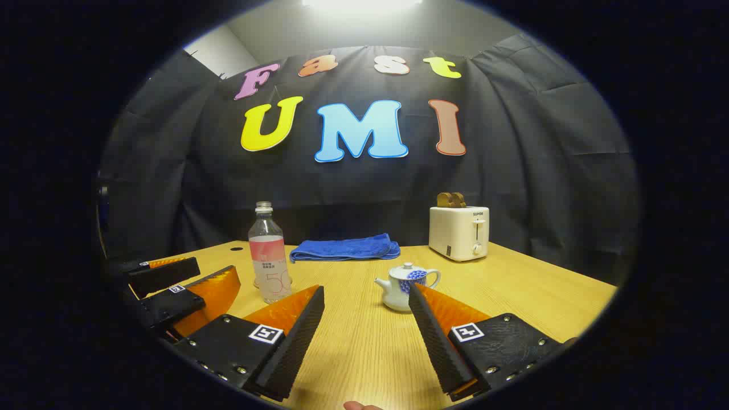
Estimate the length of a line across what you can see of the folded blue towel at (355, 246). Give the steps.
Physical span ≈ 35.7 cm
Edge pixels: (293, 249), (399, 245)
Span in the image = √((399 − 293)² + (249 − 245)²) = 106 px
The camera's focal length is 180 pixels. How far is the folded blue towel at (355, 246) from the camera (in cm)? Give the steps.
Distance = focal length × physical span ÷ span in the image = 180 × 35.7 ÷ 106 = 60.6 cm
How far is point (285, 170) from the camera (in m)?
0.663
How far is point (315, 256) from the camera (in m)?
0.540
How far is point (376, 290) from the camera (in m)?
0.338
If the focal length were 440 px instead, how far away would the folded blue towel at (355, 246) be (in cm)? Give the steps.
Distance = focal length × physical span ÷ span in the image = 440 × 35.7 ÷ 106 = 148.2 cm
